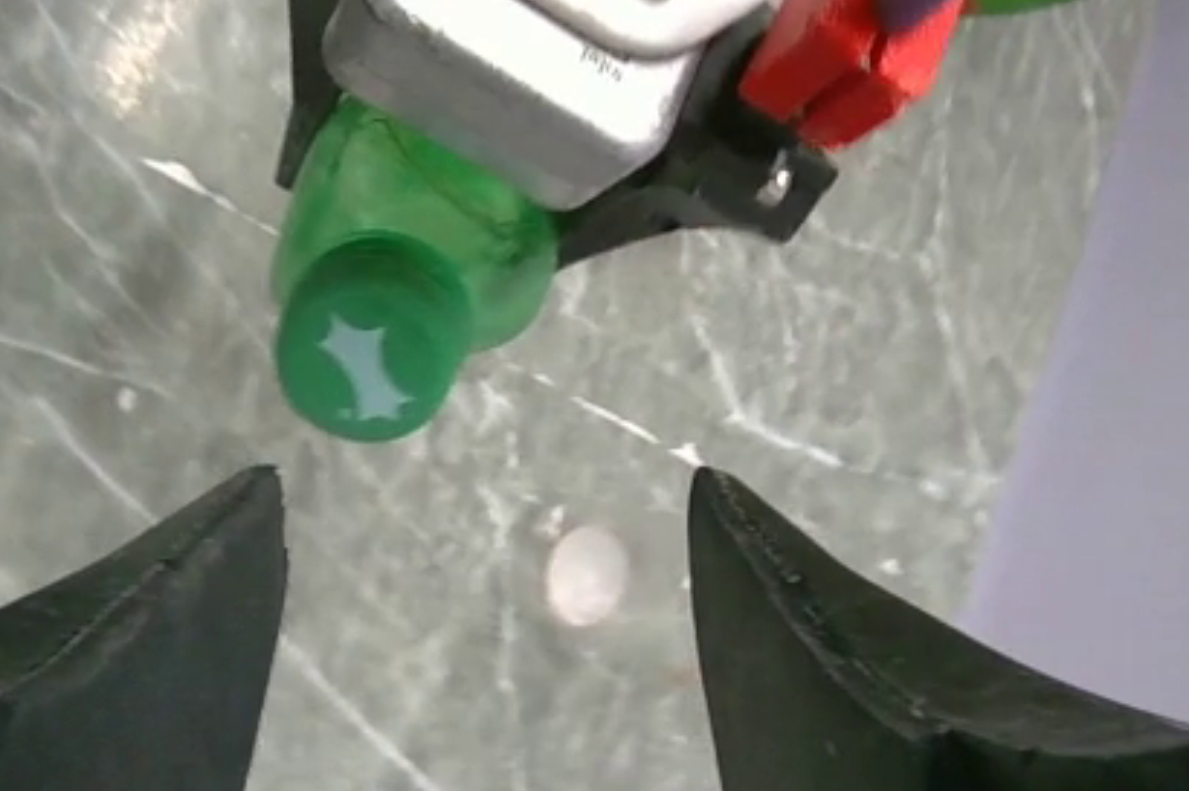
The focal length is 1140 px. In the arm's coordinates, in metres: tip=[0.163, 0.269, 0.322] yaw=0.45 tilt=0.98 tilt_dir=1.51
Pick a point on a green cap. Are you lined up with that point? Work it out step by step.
Green cap: pixel (375, 334)
Spot straight below the gripper: (326, 451)
Gap right in the picture ≈ 0.005 m
Gap up in the picture ≈ 0.019 m
Picture right, in the arm's axes = (cos(yaw), sin(yaw)) = (cos(0.45), sin(0.45)) = (0.900, 0.435)
Picture up, in the arm's axes = (-sin(yaw), cos(yaw)) = (-0.435, 0.900)
Move = gap right × picture right + gap up × picture up = 0.005 × (0.900, 0.435) + 0.019 × (-0.435, 0.900) = (-0.004, 0.019) m
Goal = tip + move = (0.163, 0.269) + (-0.004, 0.019) = (0.159, 0.288) m
Distance to move = √((-0.004)² + 0.019²) = 0.019 m
Lined up (within 0.02 m)? 0.019 < 0.02, so yes
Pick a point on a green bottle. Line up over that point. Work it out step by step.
Green bottle: pixel (416, 259)
Spot straight below the gripper: (326, 451)
Gap right in the picture ≈ 0.018 m
Gap up in the picture ≈ 0.031 m
Picture right, in the arm's axes = (cos(yaw), sin(yaw)) = (cos(0.45), sin(0.45)) = (0.900, 0.435)
Picture up, in the arm's axes = (-sin(yaw), cos(yaw)) = (-0.435, 0.900)
Move = gap right × picture right + gap up × picture up = 0.018 × (0.900, 0.435) + 0.031 × (-0.435, 0.900) = (0.003, 0.036) m
Goal = tip + move = (0.163, 0.269) + (0.003, 0.036) = (0.166, 0.305) m
Distance to move = √(0.003² + 0.036²) = 0.036 m
Lined up before moving (within 0.02 m)? 0.036 ≥ 0.02, so no
